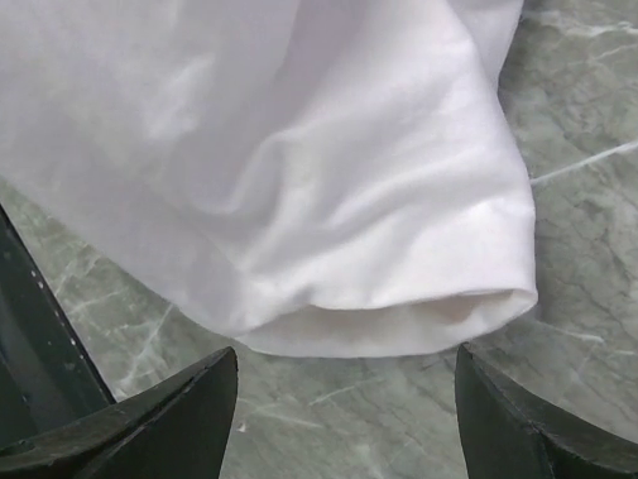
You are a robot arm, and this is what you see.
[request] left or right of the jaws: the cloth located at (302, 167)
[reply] left
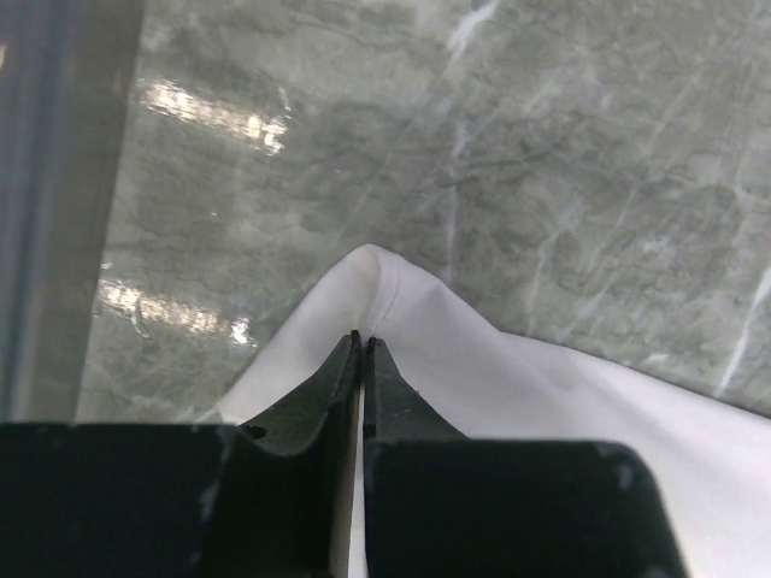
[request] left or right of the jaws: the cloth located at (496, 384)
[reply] right
